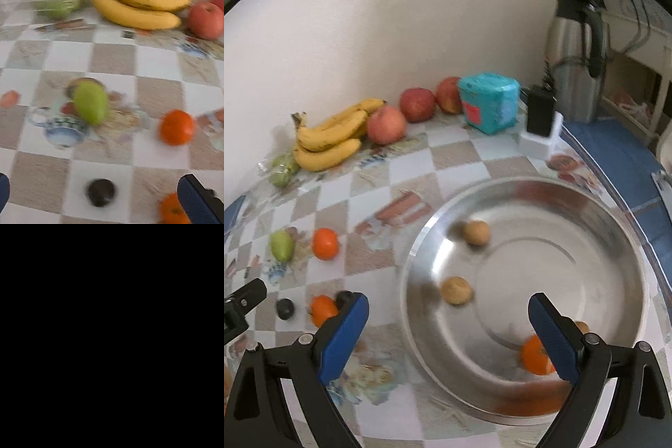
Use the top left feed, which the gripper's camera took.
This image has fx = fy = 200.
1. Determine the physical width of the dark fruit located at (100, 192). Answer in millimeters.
30 millimeters
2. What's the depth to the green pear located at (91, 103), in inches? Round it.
8 inches
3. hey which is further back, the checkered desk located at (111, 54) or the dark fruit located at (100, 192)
the checkered desk
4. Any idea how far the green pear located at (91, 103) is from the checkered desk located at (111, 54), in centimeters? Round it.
11 centimeters
